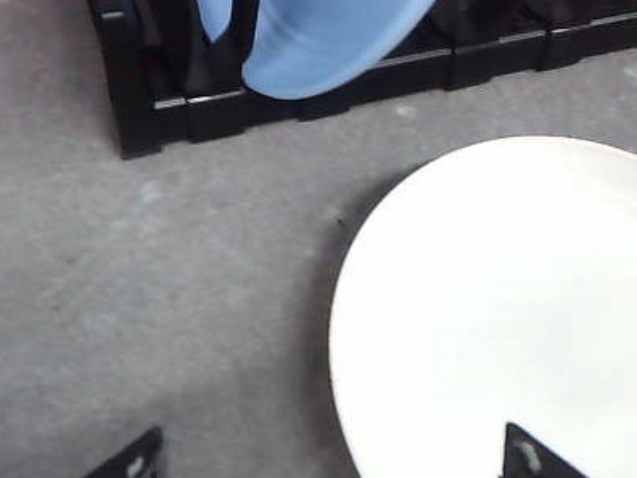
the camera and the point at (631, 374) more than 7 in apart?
yes

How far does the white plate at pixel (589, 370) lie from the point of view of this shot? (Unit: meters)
about 0.295 m

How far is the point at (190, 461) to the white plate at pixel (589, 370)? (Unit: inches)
about 6.4 in

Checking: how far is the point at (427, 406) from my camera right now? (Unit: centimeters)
about 27.6 cm

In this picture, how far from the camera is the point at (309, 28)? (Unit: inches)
about 12.0 in

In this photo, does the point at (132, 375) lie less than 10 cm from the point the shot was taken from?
no

